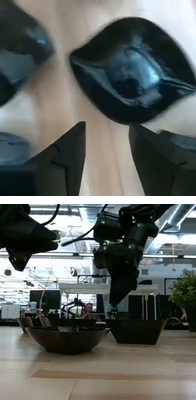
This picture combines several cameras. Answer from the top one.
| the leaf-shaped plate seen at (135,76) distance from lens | 14.8 cm |
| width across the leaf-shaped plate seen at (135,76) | 8.5 cm |
